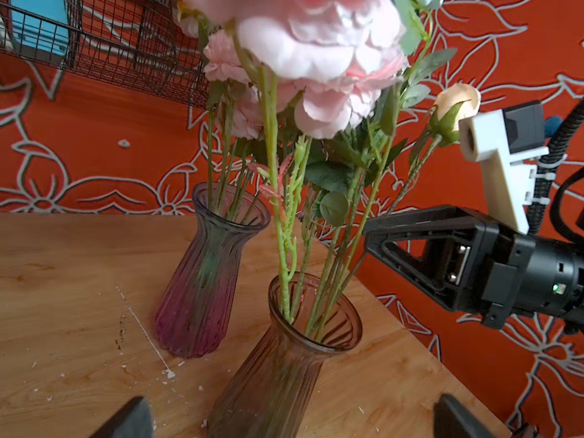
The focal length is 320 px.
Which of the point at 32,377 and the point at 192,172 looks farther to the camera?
the point at 192,172

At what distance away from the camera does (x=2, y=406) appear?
314mm

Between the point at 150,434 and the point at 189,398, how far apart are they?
35.2 cm

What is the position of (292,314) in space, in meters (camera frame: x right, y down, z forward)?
(0.000, 0.093, 0.329)

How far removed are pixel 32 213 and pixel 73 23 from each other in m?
0.332

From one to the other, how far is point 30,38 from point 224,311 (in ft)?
1.213

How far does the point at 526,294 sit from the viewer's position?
0.224 meters

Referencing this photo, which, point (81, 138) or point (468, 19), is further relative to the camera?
point (468, 19)

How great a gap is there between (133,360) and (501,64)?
0.884m

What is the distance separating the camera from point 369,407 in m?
0.511

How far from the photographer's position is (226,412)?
1.116 ft

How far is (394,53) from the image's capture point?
15.1 centimetres

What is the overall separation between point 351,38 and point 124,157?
0.637 m

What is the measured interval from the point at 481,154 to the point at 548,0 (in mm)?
689

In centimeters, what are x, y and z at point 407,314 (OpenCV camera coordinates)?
(30.7, 23.7, 84.1)

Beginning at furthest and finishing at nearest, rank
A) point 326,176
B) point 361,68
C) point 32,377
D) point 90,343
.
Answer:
point 90,343, point 32,377, point 326,176, point 361,68

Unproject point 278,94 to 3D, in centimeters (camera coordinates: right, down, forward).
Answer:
(-0.7, -5.6, 15.7)

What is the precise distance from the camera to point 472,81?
2.479 ft

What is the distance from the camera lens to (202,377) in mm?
432

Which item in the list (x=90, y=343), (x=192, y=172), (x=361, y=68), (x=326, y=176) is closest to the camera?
(x=361, y=68)

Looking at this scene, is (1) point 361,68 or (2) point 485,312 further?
(2) point 485,312

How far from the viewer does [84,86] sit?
1.746ft

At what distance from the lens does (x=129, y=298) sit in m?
0.491
